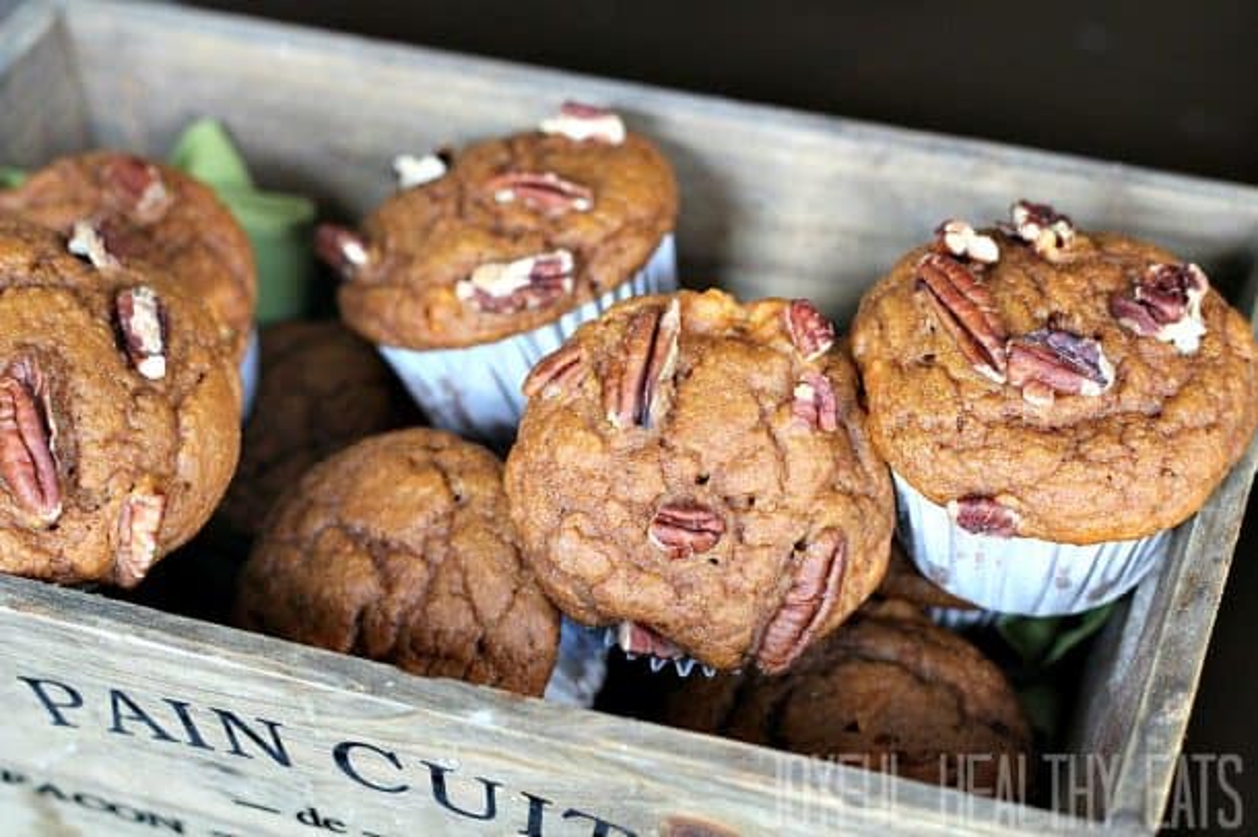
> Say the depth of the pecan half near (805, 603). In millimetres, please.
384 mm
> How do the muffin near (702, 481) and the white paper muffin liner near (508, 361) compare, which is closer to the camera?
The muffin
> Check whether the spot at (417, 312) lies at a greater depth than the spot at (825, 277).
No
> Does the spot at (1221, 411) appear closer to the camera than the spot at (1094, 186) in this picture?
Yes
